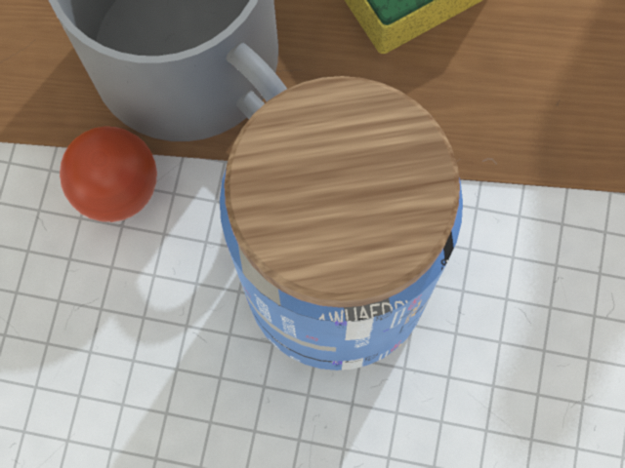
Could you check which is nearer to the camera, the jar at (340, 218) or the point at (622, 34)?
[A] the jar at (340, 218)
[B] the point at (622, 34)
A

Could you check which is nearer to the camera, the point at (256, 123) or the mug at (183, 80)?
[A] the mug at (183, 80)
[B] the point at (256, 123)
B

Could you check which is nearer to the camera, the point at (322, 301) or the ball at (107, 174)?
[A] the ball at (107, 174)
[B] the point at (322, 301)
B

